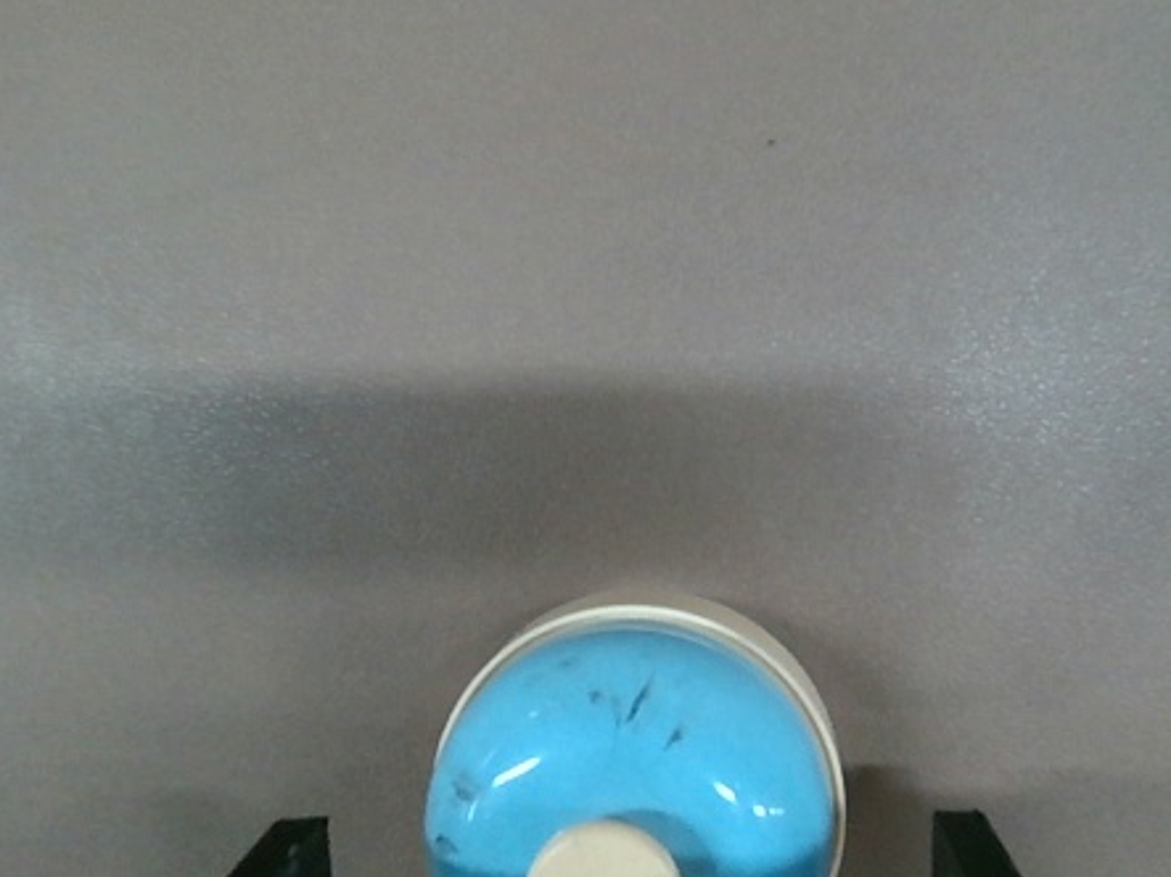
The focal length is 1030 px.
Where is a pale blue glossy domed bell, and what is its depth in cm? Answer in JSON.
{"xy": [635, 820], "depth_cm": 12.8}
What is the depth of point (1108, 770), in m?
0.162
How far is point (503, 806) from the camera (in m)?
0.132
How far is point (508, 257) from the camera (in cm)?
16.5
